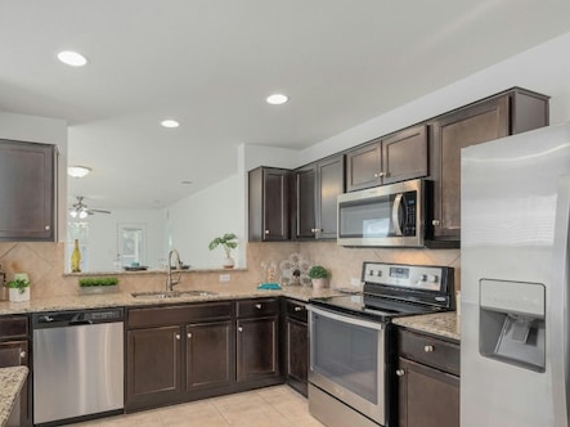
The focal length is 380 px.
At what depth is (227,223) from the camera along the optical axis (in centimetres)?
636

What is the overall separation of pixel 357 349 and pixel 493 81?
1937mm

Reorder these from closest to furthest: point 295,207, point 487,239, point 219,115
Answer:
1. point 487,239
2. point 219,115
3. point 295,207

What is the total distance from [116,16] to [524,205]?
2.08 metres

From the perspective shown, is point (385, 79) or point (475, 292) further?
point (385, 79)

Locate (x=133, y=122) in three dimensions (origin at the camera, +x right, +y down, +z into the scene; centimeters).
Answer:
(-145, -86, 350)

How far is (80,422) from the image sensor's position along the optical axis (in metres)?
2.62

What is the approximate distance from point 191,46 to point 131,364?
7.70ft

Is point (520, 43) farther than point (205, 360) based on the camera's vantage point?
No

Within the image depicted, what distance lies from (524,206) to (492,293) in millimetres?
390

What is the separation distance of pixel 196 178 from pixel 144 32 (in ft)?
14.2

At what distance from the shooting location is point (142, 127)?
3.66 m

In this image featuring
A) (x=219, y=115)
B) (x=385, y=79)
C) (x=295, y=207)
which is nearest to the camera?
(x=385, y=79)

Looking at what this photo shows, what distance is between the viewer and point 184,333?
9.99 ft

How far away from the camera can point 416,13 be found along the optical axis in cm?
206

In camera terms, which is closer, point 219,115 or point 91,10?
point 91,10

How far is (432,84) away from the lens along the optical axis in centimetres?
292

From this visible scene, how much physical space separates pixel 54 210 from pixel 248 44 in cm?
199

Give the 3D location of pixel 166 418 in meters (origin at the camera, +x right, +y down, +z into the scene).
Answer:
(-0.92, 1.60, 2.77)

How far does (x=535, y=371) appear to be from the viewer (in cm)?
159

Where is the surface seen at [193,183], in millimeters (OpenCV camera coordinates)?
(-1685, -542, 6771)

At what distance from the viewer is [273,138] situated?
4.14 meters

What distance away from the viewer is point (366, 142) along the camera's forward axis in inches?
133
